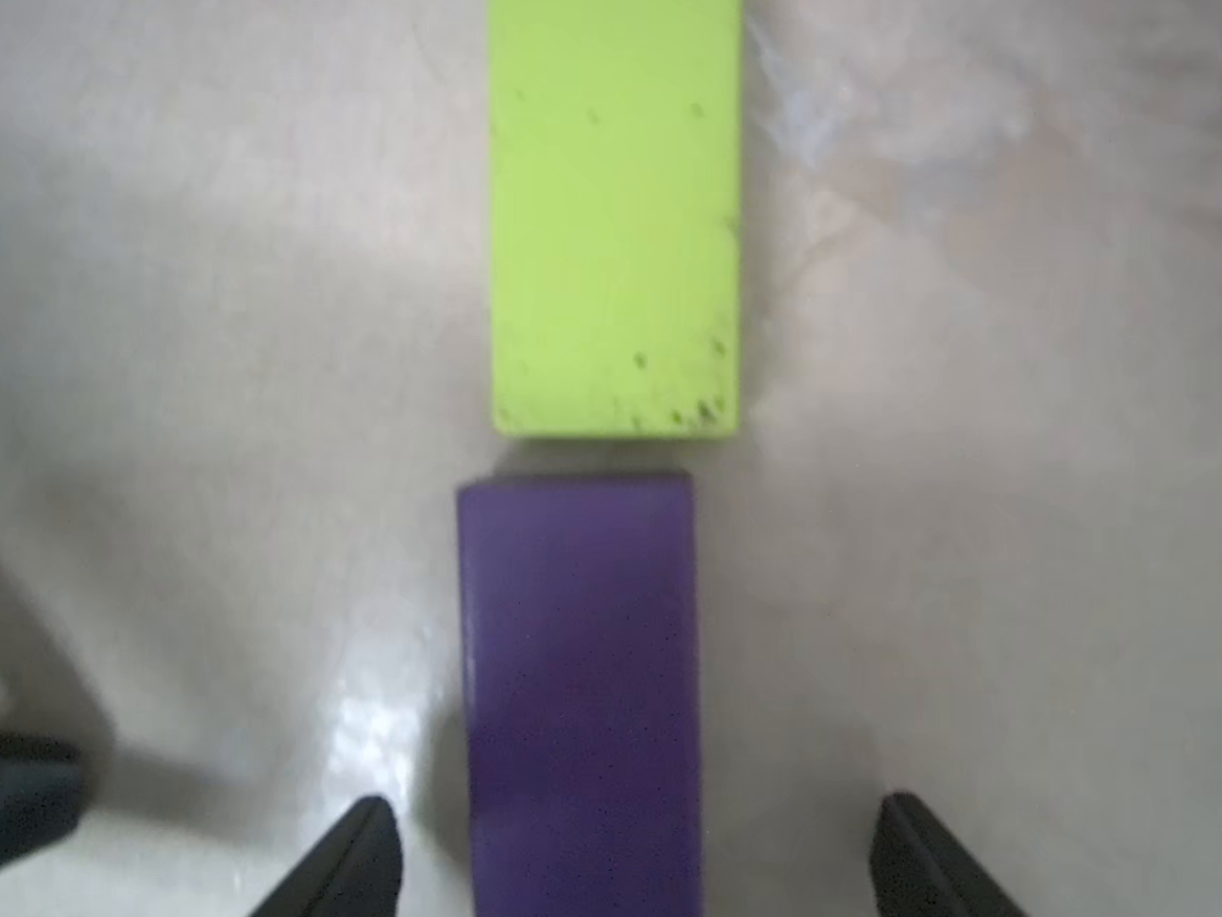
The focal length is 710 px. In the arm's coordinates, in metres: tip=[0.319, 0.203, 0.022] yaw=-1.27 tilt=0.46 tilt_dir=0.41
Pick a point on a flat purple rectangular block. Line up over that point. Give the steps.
Flat purple rectangular block: at (582, 725)
Where the gripper would land: (640, 848)
Error right in the picture ≈ -0.007 m
Error up in the picture ≈ 0.018 m
Picture right, in the arm's axes = (cos(yaw), sin(yaw)) = (cos(-1.27), sin(-1.27)) = (0.296, -0.955)
Picture up, in the arm's axes = (-sin(yaw), cos(yaw)) = (0.955, 0.296)
Move = error right * picture right + error up * picture up = -0.007 * (0.296, -0.955) + 0.018 * (0.955, 0.296) = (0.015, 0.012) m
Target = tip + move = (0.319, 0.203) + (0.015, 0.012) = (0.334, 0.215) m
Length of the move = sqrt(0.015^2 + 0.012^2) = 0.019 m
Lined up to begin with (within 0.02 m)? 0.019 < 0.02, so yes
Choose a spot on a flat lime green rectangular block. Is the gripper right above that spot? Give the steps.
Flat lime green rectangular block: at (618, 150)
Where the gripper would land: (640, 848)
Error right in the picture ≈ -0.002 m
Error up in the picture ≈ 0.083 m
Picture right, in the arm's axes = (cos(yaw), sin(yaw)) = (cos(-1.27), sin(-1.27)) = (0.296, -0.955)
Picture up, in the arm's axes = (-sin(yaw), cos(yaw)) = (0.955, 0.296)
Move = error right * picture right + error up * picture up = -0.002 * (0.296, -0.955) + 0.083 * (0.955, 0.296) = (0.079, 0.026) m
Target = tip + move = (0.319, 0.203) + (0.079, 0.026) = (0.398, 0.229) m
Length of the move = sqrt(0.079^2 + 0.026^2) = 0.083 m
Lined up (within 0.02 m)? 0.083 >= 0.02, so no
